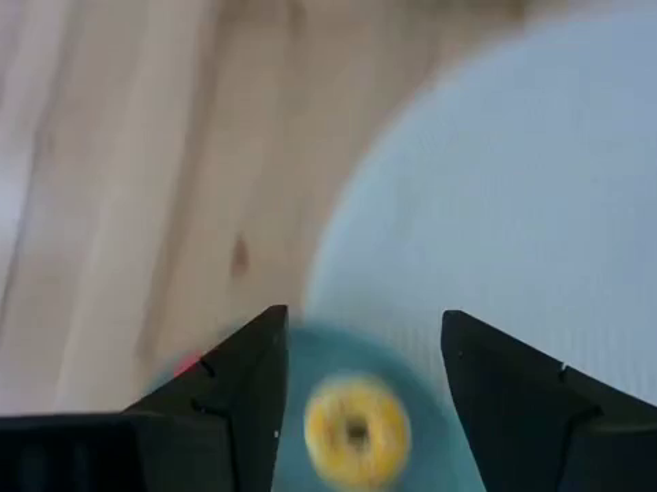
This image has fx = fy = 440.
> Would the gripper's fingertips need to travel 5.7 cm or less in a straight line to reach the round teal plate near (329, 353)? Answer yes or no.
no
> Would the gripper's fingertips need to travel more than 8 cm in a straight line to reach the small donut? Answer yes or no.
yes
